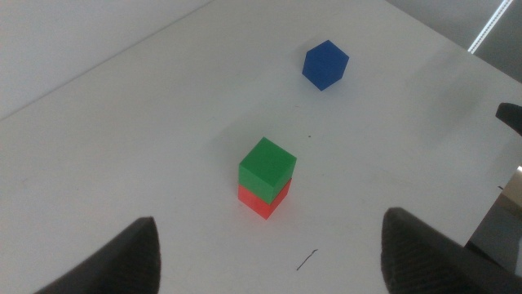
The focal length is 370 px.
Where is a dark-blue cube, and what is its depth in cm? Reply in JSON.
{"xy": [327, 58], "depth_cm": 61.1}
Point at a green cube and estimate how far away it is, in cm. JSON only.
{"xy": [267, 166], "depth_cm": 42.8}
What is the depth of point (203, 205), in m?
0.520
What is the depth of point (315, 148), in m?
0.577
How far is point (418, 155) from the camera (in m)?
0.574
